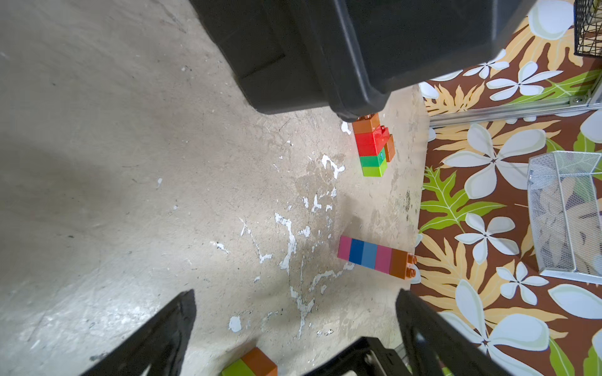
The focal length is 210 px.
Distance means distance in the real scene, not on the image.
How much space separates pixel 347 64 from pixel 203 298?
0.612 feet

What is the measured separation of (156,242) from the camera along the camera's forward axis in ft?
0.472

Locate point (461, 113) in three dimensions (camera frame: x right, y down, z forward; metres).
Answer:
(0.591, -0.241, 0.767)

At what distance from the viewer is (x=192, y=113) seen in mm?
157

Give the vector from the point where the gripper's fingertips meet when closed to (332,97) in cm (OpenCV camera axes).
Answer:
(2.0, -9.9, 2.9)

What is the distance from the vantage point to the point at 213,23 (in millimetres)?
150

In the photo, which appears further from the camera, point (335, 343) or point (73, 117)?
point (335, 343)

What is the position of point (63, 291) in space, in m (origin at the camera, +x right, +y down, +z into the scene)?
(-0.126, 0.054, 0.112)

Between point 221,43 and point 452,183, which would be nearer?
point 221,43

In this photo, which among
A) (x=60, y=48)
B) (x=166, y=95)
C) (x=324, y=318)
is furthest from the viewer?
(x=324, y=318)

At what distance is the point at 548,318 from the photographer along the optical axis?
0.524 metres

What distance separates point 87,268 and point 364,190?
0.360 meters

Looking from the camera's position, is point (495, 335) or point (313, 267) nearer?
point (313, 267)

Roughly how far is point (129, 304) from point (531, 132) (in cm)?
100.5

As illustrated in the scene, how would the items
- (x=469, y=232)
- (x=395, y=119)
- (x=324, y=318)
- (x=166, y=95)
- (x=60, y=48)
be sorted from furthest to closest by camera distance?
(x=469, y=232) → (x=395, y=119) → (x=324, y=318) → (x=166, y=95) → (x=60, y=48)

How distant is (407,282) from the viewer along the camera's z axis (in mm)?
646

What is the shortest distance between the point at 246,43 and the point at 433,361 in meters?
0.189

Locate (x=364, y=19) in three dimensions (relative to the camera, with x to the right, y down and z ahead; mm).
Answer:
(30, -72, 98)

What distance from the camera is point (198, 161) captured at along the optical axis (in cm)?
16.1

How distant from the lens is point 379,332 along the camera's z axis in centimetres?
47.7

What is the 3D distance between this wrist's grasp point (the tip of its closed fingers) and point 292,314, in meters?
0.184

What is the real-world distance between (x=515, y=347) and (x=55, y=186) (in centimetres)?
90.2

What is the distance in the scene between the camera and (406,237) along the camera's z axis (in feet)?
1.980

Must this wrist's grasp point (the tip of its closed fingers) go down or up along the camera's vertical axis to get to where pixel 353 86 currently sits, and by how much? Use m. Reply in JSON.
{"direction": "up", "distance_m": 0.100}

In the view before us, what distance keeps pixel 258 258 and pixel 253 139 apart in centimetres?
10.9

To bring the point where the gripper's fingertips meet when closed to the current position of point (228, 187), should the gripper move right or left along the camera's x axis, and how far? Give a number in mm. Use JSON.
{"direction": "left", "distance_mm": 61}

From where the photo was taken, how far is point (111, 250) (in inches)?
4.96
